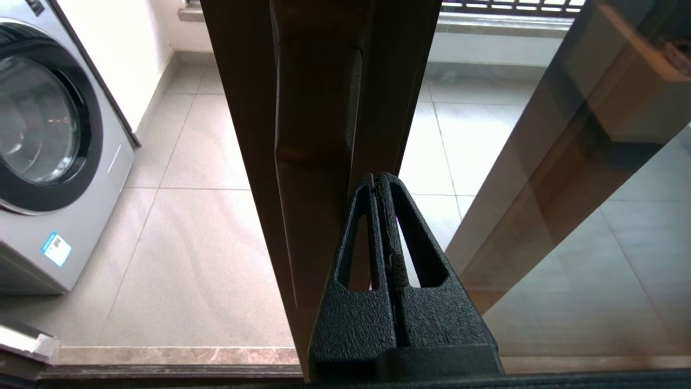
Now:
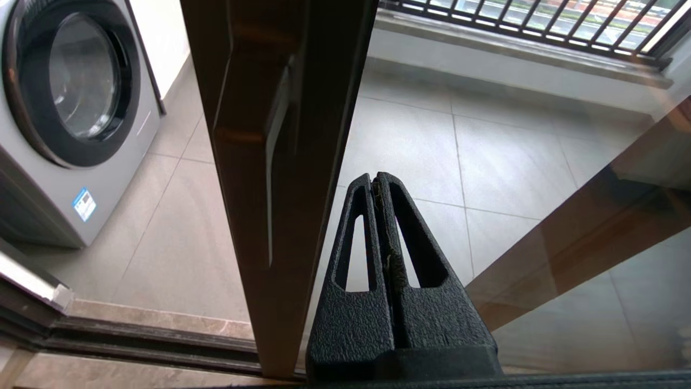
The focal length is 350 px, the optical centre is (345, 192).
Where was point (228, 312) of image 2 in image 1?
[218, 339]
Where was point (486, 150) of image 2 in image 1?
[472, 133]
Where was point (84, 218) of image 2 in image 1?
[59, 263]
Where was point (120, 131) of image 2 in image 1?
[85, 170]
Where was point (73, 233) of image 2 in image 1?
[50, 279]
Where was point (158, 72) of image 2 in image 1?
[125, 107]
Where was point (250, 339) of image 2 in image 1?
[243, 364]
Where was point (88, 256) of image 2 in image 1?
[72, 301]
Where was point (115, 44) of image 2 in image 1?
[66, 83]
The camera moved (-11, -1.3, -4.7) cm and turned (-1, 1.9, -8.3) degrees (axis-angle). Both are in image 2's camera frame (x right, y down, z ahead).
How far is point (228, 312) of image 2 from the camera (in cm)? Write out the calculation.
Match in image 1: (218, 339)
Lens distortion: small
Corrected for the turn = (218, 339) rotated by (1, -1.9, 8.3) degrees = (186, 313)
Parallax in x = 186 - 228 = -42 px
Pixels from centre = 186 - 345 = -159 px
Depth = (focal length * move right - pixels from centre * move ahead) / parallax = (350 * (-11) - (-159) * (-4.7)) / (-42) = (-3850 - 747.3) / (-42) = -4597.3 / (-42) = 109.5 cm
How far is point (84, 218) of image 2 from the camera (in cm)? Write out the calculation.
Match in image 1: (59, 263)
Lens distortion: small
Corrected for the turn = (59, 263) rotated by (1, -1.9, 8.3) degrees = (33, 215)
Parallax in x = 33 - 84 = -51 px
Pixels from centre = 33 - 345 = -312 px
Depth = (focal length * move right - pixels from centre * move ahead) / parallax = (350 * (-11) - (-312) * (-4.7)) / (-51) = (-3850 - 1466.4) / (-51) = -5316.4 / (-51) = 104.2 cm
